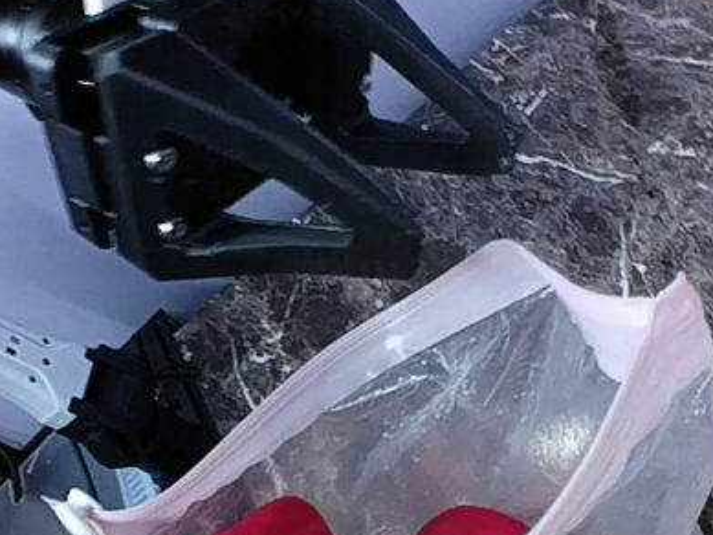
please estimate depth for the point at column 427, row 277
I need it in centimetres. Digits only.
55.3
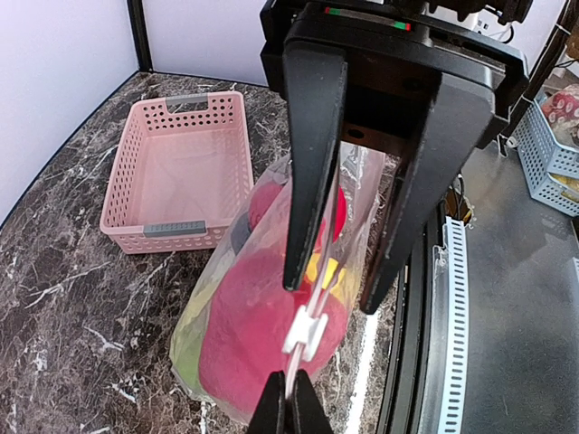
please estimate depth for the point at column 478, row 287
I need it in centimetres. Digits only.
43.1
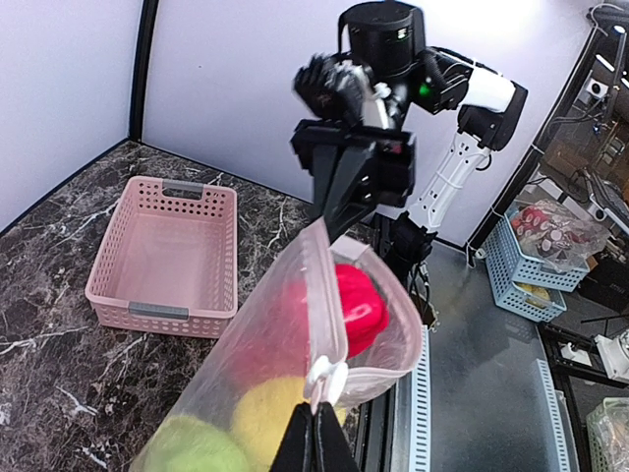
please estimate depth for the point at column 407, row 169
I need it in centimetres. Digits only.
25.6
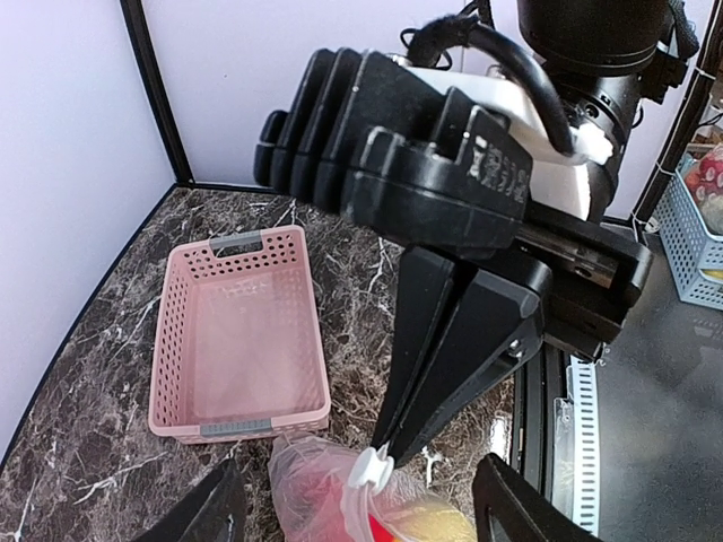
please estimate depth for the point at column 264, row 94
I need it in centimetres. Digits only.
66.1
